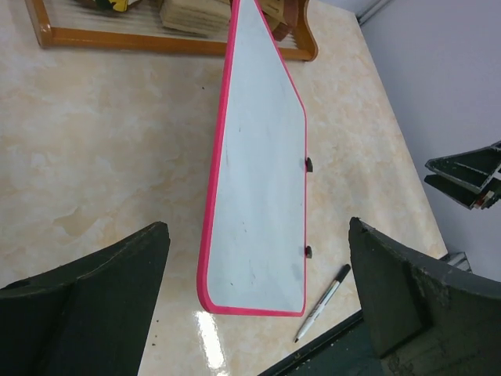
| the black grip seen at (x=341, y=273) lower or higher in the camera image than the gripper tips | lower |
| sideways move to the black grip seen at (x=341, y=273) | right by 148 millimeters |
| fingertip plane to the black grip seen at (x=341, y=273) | 147 millimeters |
